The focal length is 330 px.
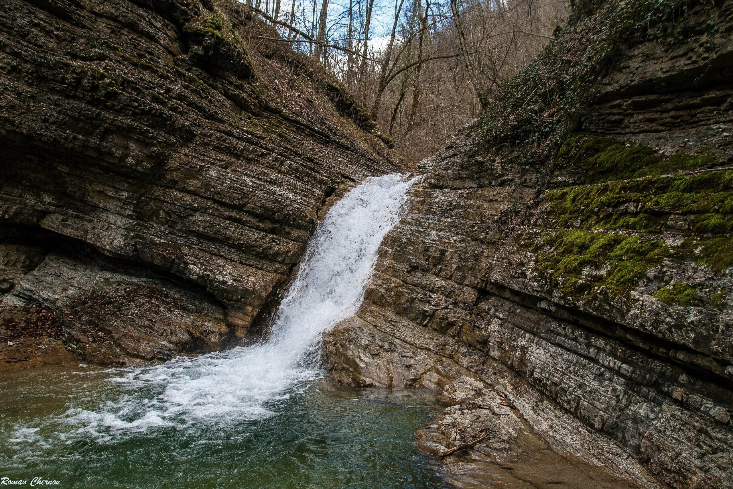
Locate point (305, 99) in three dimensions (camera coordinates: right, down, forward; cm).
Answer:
(-291, -688, 1548)

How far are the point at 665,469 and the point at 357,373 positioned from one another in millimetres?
4682

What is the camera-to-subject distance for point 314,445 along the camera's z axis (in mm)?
4539

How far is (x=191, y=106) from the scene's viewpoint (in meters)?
8.57

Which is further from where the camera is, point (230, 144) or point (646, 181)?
point (230, 144)

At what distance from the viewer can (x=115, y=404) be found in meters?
5.21

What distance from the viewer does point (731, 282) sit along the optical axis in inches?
138

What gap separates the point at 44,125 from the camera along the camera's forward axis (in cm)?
670

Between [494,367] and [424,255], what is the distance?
9.81 feet

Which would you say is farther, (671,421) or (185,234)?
(185,234)

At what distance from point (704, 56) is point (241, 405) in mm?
9431

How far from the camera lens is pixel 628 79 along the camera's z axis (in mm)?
6176

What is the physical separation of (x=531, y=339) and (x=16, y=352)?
9.61 meters

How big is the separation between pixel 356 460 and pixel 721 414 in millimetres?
4036

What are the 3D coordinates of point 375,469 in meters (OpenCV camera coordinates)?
(0.12, 2.80, 4.05)

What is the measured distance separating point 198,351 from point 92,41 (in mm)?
7298

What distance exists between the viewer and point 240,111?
33.9ft

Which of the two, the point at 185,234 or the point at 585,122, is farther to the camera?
the point at 185,234

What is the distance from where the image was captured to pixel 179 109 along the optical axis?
26.9 feet

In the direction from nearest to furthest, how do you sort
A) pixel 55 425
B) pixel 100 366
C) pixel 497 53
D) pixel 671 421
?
1. pixel 671 421
2. pixel 55 425
3. pixel 100 366
4. pixel 497 53

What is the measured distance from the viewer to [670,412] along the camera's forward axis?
3.75 m

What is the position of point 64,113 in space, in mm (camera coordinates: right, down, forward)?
(-6340, -2751, 6828)

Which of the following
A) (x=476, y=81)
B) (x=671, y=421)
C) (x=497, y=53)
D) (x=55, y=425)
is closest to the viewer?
(x=671, y=421)
